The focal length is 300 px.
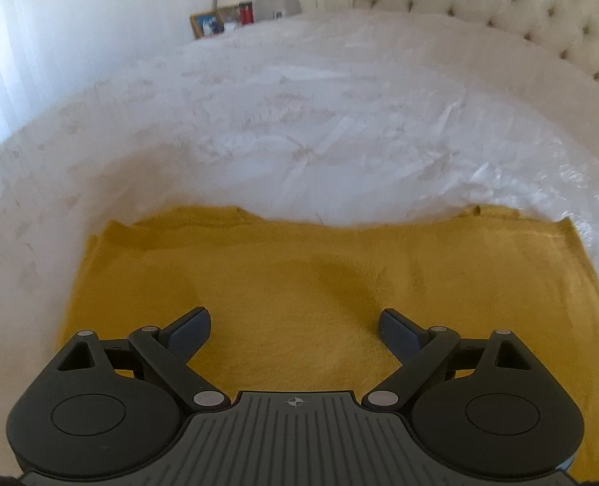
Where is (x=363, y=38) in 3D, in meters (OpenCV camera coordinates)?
(0.165, -0.526, 0.604)

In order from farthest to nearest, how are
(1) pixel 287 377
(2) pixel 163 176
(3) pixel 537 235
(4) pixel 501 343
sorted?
(2) pixel 163 176
(3) pixel 537 235
(1) pixel 287 377
(4) pixel 501 343

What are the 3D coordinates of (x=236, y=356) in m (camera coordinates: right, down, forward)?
(-0.032, 0.058, 0.139)

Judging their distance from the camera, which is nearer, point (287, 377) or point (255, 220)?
point (287, 377)

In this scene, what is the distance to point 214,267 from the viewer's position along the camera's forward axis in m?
0.175

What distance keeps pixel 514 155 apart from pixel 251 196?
1.011 feet

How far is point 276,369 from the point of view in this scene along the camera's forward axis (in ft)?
0.440

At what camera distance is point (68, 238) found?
0.200 meters

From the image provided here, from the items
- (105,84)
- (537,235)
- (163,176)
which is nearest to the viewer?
(537,235)

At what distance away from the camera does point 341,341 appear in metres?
0.143

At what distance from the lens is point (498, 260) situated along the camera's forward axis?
0.170 metres

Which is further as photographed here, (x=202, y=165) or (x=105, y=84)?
(x=105, y=84)

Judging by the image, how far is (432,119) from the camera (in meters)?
0.313

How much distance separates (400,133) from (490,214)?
136mm

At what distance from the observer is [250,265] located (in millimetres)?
176

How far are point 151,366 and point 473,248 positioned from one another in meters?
0.198

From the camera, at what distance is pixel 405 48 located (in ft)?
1.795

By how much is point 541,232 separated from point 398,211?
0.134m

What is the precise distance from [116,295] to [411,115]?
0.354 meters

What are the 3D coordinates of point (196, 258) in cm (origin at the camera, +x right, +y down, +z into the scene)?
(-6.6, 1.0, 18.0)

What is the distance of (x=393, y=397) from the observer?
60 mm

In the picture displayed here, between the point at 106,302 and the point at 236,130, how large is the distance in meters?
0.213

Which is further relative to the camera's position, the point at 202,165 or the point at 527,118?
the point at 527,118
